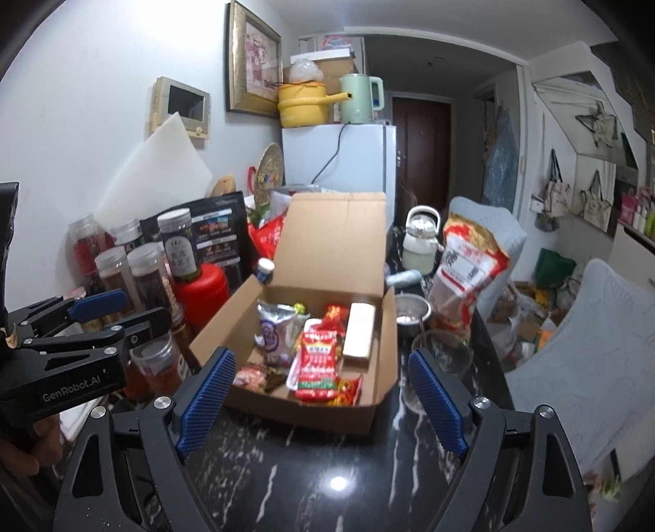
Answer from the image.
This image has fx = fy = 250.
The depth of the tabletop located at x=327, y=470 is ten inches.
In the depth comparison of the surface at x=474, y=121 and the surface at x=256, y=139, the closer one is the surface at x=256, y=139.
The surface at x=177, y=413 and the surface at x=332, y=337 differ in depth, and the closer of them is the surface at x=177, y=413.
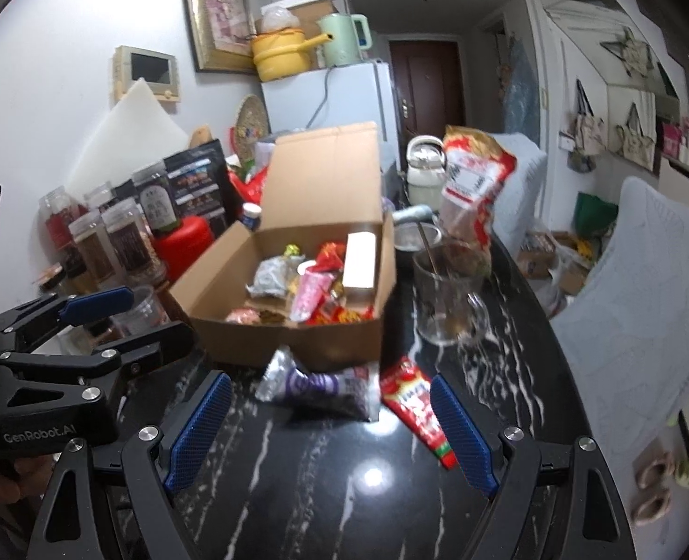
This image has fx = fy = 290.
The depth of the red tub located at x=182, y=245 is sixteen inches.
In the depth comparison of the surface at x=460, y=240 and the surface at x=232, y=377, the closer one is the surface at x=232, y=377.
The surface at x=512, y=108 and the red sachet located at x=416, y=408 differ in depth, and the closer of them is the red sachet located at x=416, y=408.
